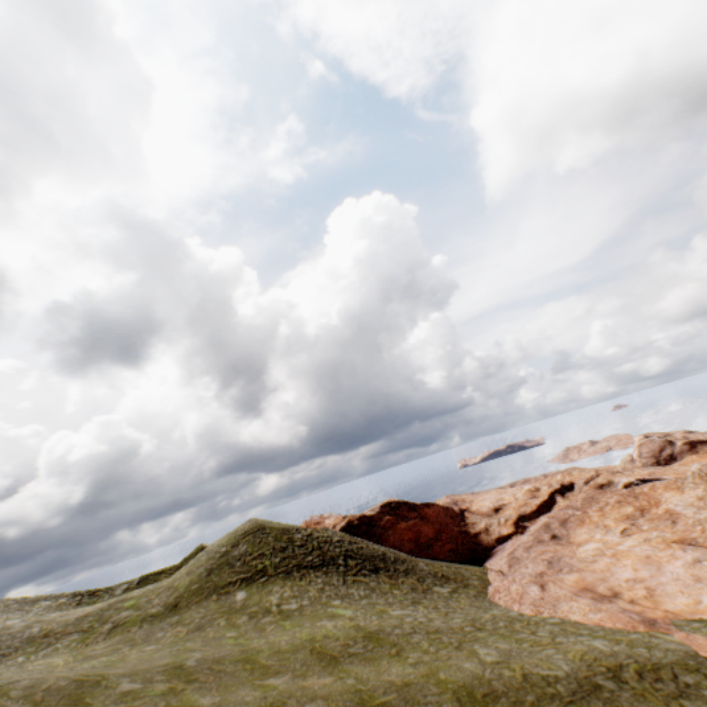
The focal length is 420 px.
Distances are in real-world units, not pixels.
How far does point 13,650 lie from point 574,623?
35.5 metres

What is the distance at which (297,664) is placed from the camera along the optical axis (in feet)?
59.8

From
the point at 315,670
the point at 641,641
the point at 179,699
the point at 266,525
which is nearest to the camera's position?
the point at 179,699

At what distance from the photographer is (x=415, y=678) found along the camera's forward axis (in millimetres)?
16022

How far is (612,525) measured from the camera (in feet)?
135

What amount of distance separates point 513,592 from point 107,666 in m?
24.9

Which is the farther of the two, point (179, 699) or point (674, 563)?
point (674, 563)

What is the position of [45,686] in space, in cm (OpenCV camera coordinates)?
(-1144, 1243, 1485)

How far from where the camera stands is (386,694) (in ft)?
48.9

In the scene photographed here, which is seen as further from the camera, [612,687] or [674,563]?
[674,563]

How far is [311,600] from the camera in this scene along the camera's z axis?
2912cm

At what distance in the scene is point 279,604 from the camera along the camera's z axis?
2857 centimetres

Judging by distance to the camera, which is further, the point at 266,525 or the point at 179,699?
the point at 266,525

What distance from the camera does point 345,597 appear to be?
29.8 metres

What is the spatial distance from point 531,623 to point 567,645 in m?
5.19

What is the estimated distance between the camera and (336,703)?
14.3 m

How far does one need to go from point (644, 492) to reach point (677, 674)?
125 feet

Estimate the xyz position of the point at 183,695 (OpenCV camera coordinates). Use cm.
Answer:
(-637, 1283, 1505)

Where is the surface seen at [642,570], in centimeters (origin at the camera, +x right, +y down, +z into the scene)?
(1931, 1467, 2827)

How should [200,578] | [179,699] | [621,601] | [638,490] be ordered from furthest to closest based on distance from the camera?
[638,490]
[200,578]
[621,601]
[179,699]

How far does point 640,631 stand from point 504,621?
6.76m

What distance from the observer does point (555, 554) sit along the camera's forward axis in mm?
35406

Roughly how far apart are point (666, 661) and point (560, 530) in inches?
1081
